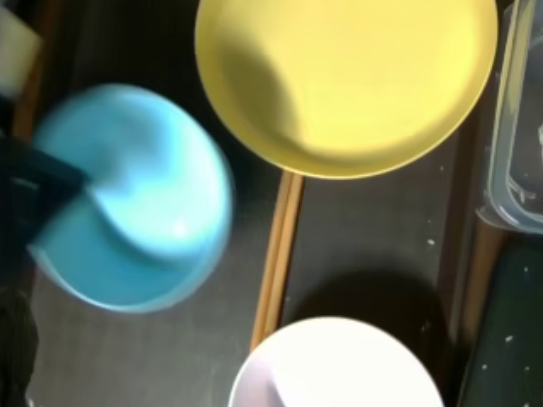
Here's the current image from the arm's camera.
tcp to the light blue bowl at (128, 250) along the approach axis, how far
[millimeters] Format: JSON
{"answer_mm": 217}
tcp to the white bowl at (331, 389) along the approach axis, how far
[millimeters] Format: JSON
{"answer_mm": 172}
tcp to the plate at (347, 22) along the approach axis, how far
[millimeters] Format: JSON
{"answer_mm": 287}
